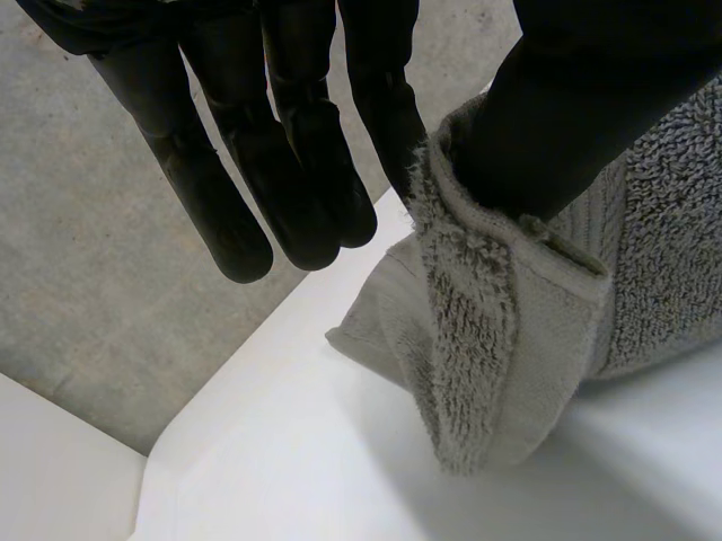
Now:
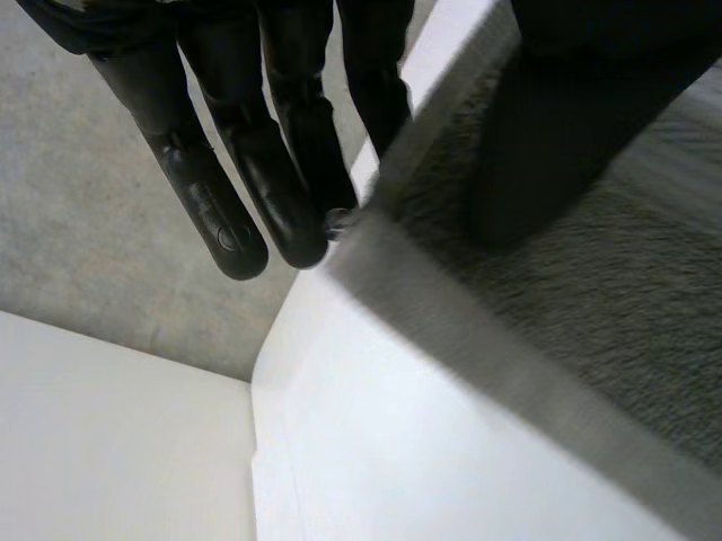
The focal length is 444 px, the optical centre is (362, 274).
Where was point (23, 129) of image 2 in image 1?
[18, 157]
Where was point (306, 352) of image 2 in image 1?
[220, 434]
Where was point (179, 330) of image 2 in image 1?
[92, 384]
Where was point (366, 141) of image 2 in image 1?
hidden
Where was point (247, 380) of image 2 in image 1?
[144, 453]
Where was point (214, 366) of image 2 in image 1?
[114, 430]
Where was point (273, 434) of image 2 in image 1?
[160, 515]
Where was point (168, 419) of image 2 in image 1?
[49, 477]
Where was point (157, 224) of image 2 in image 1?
[111, 275]
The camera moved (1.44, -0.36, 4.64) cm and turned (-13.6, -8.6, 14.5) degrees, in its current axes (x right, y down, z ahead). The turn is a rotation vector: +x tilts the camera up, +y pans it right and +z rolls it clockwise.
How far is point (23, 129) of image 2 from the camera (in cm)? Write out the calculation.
Same point in image 1: (18, 157)
Lens distortion: small
Corrected for the turn = (18, 157) rotated by (13.6, 8.6, -14.5) degrees = (66, 137)
Parallax in x = 66 - 23 = 43 px
Pixels from centre = 66 - 362 = -296 px
Depth = (focal length * move right - pixels from centre * move ahead) / parallax = (444 * 1.44 - (-296) * 4.64) / 43 = (639.36 - (-1373.44)) / 43 = 2012.8 / 43 = 46.8 cm
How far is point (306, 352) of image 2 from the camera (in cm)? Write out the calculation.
Same point in image 1: (220, 434)
Lens distortion: small
Corrected for the turn = (220, 434) rotated by (13.6, 8.6, -14.5) degrees = (324, 340)
Parallax in x = 324 - 306 = 18 px
Pixels from centre = 324 - 362 = -38 px
Depth = (focal length * move right - pixels from centre * move ahead) / parallax = (444 * 1.44 - (-38) * 4.64) / 18 = (639.36 - (-176.32)) / 18 = 815.68 / 18 = 45.3 cm
